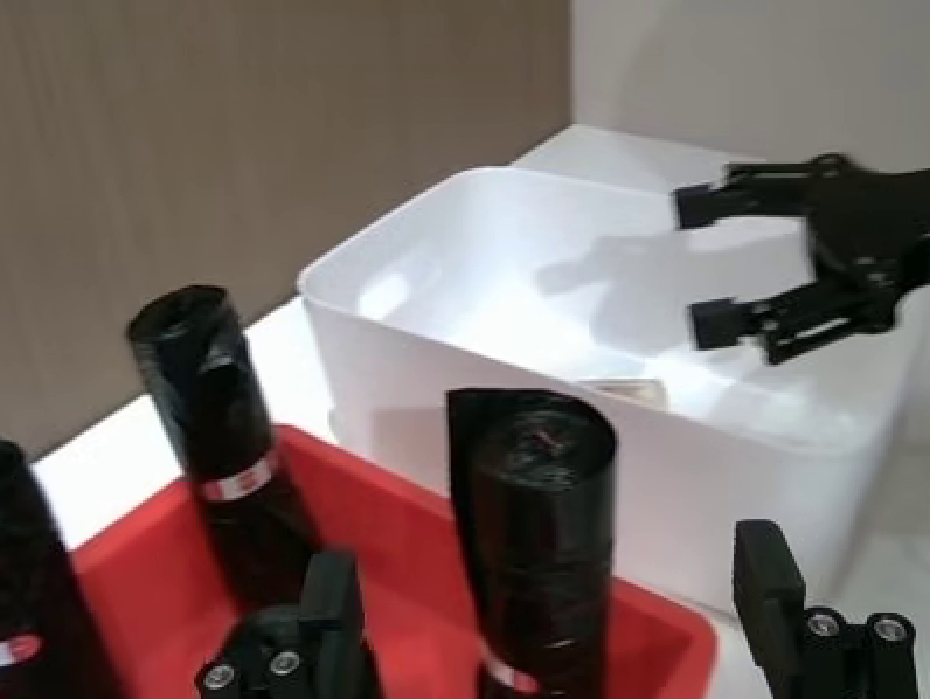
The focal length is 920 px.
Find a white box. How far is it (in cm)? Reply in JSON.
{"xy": [512, 277], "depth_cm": 63.1}
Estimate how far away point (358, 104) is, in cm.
71.2
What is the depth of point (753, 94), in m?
0.882
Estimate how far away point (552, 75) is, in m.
0.946
